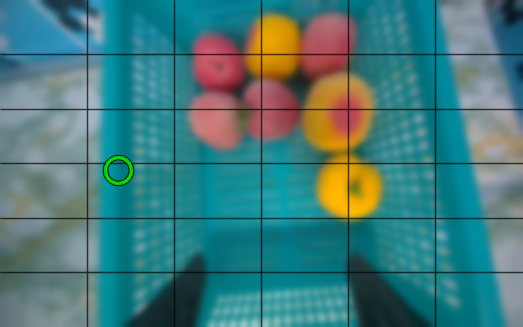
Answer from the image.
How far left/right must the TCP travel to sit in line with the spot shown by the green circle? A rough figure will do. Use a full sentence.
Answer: Compared with the fingertips, the spot shown by the green circle sits off to the side by 12 cm to the left.
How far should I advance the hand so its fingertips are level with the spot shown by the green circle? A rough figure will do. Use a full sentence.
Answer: Depth-wise, along the approach, the spot shown by the green circle lies in front of the fingers by 6 cm.
